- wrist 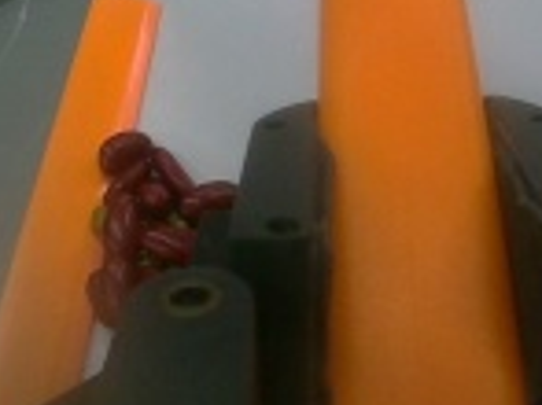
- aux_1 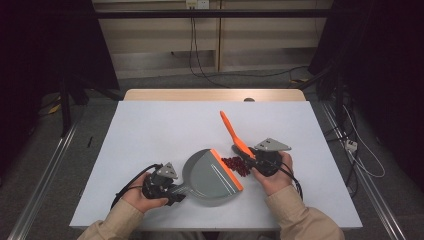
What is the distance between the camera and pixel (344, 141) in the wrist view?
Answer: Approximately 10.3 cm
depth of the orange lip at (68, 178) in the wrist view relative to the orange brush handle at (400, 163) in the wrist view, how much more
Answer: Approximately 8.6 cm
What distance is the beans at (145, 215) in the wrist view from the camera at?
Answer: Approximately 16.4 cm
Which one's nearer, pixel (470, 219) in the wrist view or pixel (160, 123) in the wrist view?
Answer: Pixel (470, 219) in the wrist view
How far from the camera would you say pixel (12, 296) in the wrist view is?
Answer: Approximately 17.1 cm
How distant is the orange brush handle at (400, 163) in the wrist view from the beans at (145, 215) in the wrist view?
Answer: Approximately 8.0 cm
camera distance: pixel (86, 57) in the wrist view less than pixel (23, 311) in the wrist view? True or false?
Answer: False
